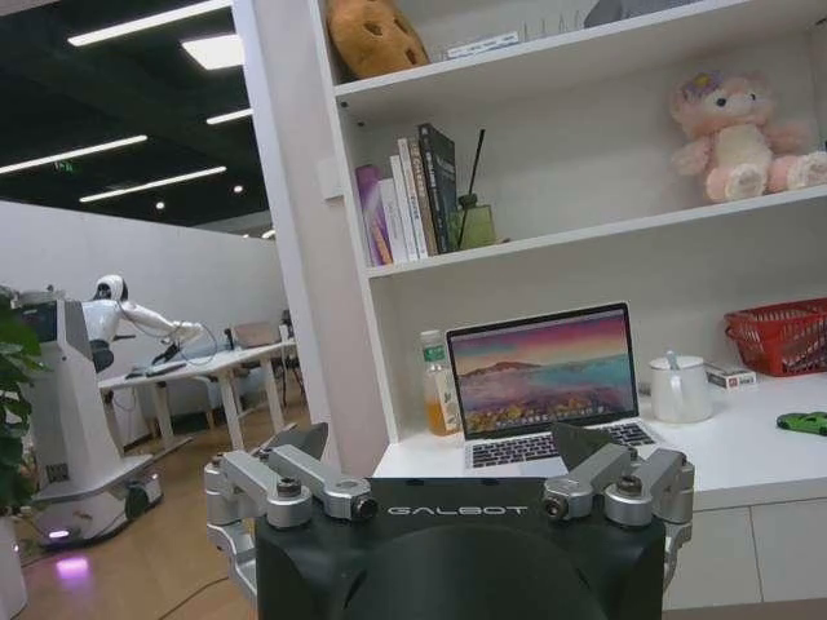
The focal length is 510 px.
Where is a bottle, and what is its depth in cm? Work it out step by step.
Pixel: (441, 394)
Opposite edges: (434, 331), (444, 434)
Size in the image = sqrt((444 - 434)^2 + (434 - 331)^2) = 103 px
Physical size: about 20.0 cm
Distance = focal length * physical size / size in the image = 510 * 20.0 / 103 = 99.0 cm
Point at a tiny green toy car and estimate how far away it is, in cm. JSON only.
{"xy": [805, 423], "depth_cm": 70.3}
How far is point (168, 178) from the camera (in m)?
5.820
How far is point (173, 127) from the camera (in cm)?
632.3
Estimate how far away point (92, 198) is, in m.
5.848
